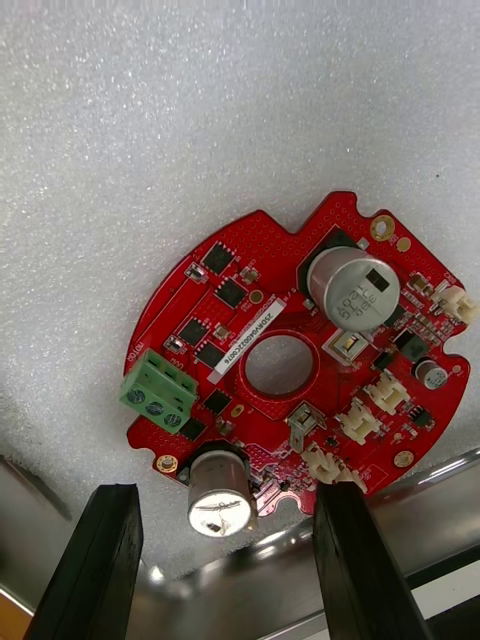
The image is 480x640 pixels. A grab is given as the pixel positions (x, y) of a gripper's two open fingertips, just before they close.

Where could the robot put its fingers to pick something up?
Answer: [[124, 423], [200, 338]]

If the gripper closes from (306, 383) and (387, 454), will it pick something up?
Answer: Yes

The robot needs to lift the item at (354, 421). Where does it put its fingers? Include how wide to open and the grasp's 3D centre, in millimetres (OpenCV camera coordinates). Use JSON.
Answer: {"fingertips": [[332, 374], [403, 429]], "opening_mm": 29, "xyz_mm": [37, 25, 106]}

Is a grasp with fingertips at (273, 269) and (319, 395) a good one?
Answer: No

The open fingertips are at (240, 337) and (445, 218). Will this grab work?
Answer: Yes

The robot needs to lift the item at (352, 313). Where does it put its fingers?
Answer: [[289, 342], [397, 211]]

